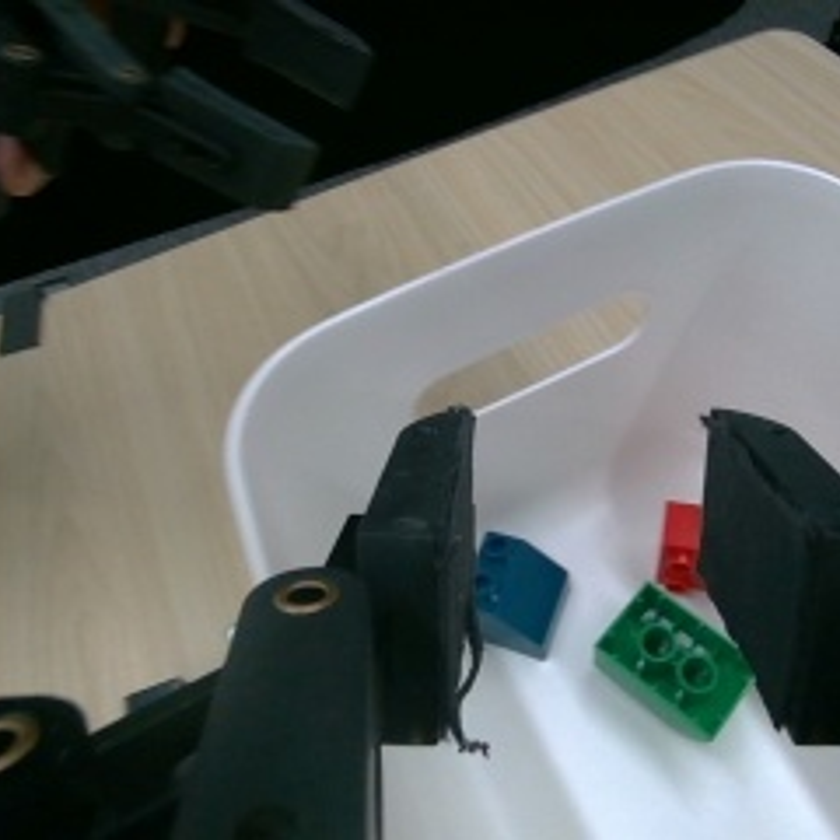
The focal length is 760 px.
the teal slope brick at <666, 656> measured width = 3.3cm.
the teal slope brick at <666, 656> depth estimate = 25.8cm.
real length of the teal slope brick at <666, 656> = 4.7cm.
